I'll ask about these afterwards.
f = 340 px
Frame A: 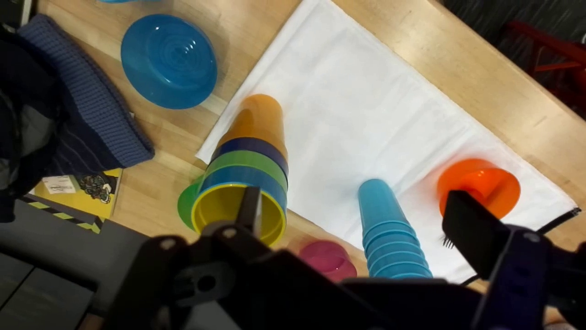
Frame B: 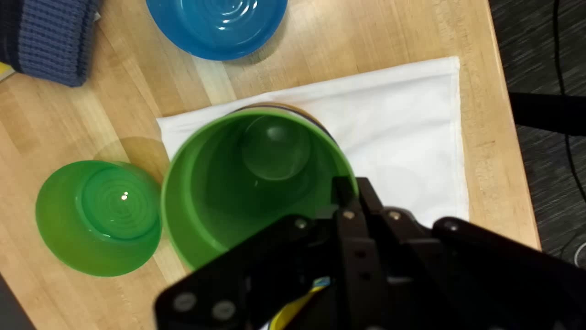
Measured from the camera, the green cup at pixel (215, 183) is 22.1 cm away.
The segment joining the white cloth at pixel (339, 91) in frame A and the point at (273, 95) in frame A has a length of 9.5 cm.
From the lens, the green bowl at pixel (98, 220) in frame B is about 37.3 cm away.
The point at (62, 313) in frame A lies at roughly 231.3 cm from the camera.
